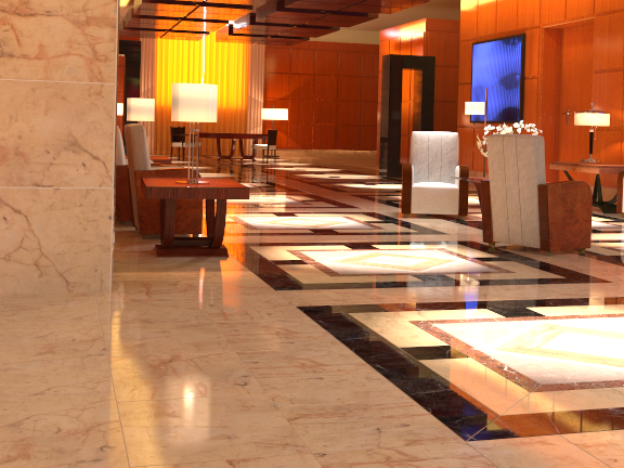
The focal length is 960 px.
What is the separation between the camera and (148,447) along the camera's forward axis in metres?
2.99

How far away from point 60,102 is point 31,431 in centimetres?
273

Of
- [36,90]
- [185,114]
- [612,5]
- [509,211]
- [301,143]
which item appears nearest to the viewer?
[36,90]

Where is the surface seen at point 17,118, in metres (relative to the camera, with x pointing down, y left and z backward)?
(-0.64, 1.63, -5.38)

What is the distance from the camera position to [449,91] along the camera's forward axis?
849 inches

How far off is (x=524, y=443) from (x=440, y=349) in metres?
1.28

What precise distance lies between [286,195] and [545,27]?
4.91 meters

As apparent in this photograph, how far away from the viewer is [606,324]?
16.3 feet

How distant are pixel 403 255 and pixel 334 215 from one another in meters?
3.32

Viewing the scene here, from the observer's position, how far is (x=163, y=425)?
3.21 meters

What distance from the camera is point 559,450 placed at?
3.02 m

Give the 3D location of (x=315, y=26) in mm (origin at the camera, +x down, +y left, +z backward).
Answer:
(-4852, -83, -22163)

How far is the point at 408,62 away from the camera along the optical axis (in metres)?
19.2

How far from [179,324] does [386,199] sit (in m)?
8.68

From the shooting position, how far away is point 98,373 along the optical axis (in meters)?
3.83

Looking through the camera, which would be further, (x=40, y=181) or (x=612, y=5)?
(x=612, y=5)

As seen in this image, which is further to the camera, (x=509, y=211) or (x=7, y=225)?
(x=509, y=211)

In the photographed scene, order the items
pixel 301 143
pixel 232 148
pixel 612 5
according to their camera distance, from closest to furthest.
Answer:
pixel 612 5
pixel 232 148
pixel 301 143

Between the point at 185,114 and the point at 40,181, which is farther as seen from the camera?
the point at 185,114

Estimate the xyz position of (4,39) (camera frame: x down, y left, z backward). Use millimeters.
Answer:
(-1077, 1697, -5317)

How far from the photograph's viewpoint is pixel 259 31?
23364 millimetres

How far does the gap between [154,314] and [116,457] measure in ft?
6.97

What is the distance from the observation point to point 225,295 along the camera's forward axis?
5.59 meters
